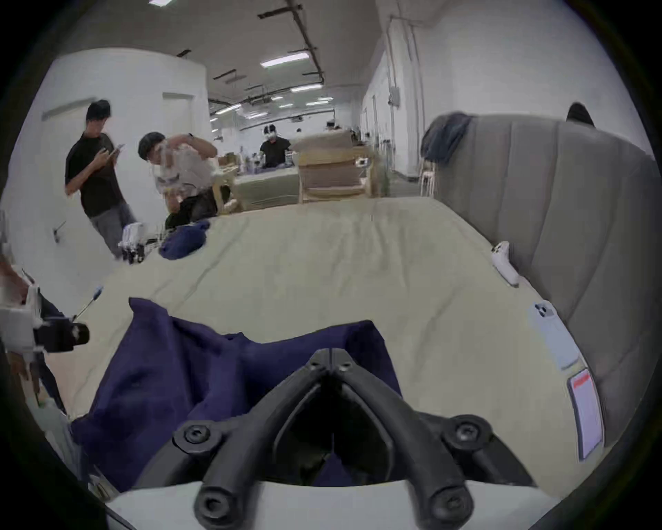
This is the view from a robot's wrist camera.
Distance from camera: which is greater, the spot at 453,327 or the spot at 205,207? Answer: the spot at 205,207
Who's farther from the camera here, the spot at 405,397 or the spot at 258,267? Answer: the spot at 258,267
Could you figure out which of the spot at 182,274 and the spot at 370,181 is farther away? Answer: the spot at 370,181
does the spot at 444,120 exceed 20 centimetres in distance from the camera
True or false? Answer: true
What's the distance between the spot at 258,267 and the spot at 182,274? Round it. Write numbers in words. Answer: twenty-seven centimetres
